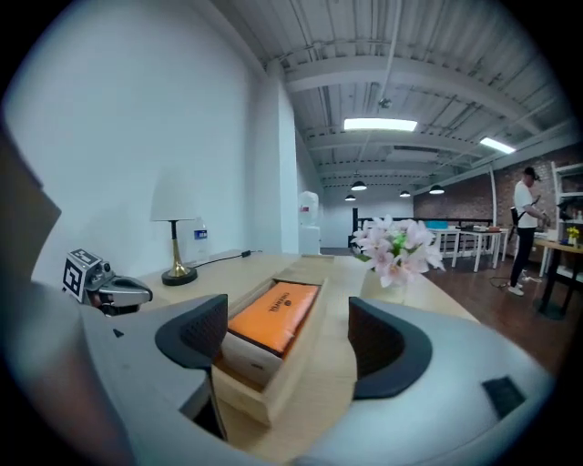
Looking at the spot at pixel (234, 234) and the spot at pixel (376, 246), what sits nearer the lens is the spot at pixel (376, 246).
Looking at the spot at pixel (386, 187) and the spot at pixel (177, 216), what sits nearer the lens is the spot at pixel (177, 216).
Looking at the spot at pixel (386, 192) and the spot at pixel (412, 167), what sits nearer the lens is the spot at pixel (412, 167).
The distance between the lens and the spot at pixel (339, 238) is 4.75 m.
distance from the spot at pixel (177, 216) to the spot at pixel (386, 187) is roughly 5.26 m
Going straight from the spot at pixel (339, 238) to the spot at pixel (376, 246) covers 4.77 m.
